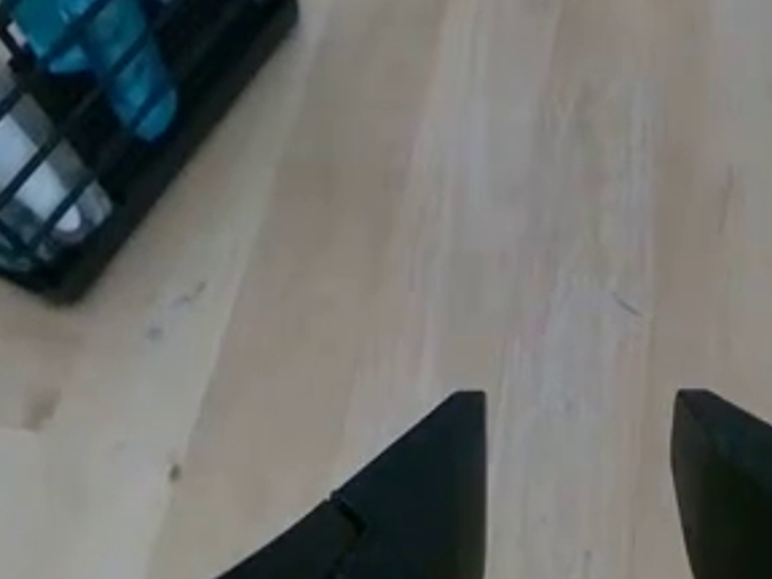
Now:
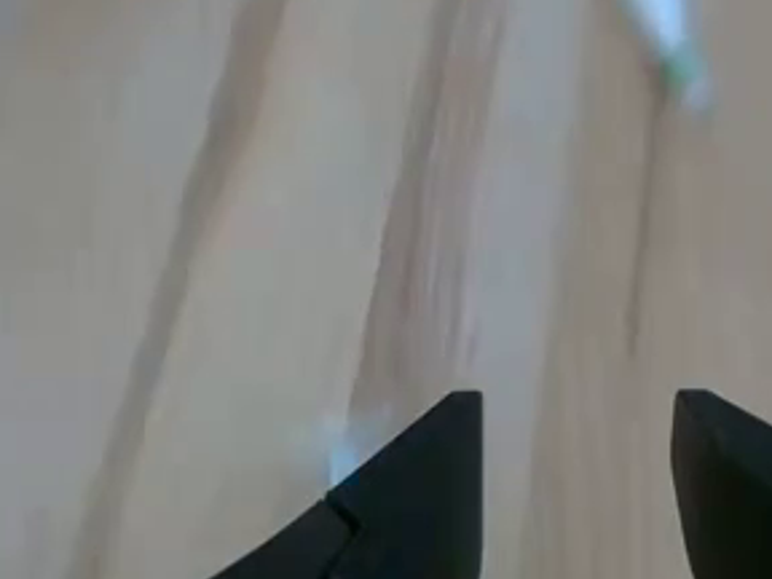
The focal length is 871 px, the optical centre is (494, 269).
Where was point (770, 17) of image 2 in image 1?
out of view
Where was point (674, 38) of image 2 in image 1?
out of view
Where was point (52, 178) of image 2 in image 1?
hidden
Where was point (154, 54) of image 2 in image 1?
[742, 302]
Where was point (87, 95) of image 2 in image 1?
[708, 340]
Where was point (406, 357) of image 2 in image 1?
out of view
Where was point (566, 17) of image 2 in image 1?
out of view
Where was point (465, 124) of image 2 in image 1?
out of view
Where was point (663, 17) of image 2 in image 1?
out of view
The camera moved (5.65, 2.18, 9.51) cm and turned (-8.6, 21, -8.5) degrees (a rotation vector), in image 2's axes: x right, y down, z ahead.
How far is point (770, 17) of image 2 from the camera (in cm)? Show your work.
In image 1: out of view, so can't triangulate
Depth ≈ 29.6 cm
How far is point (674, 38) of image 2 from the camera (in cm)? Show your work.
In image 1: out of view, so can't triangulate
Depth ≈ 26.5 cm
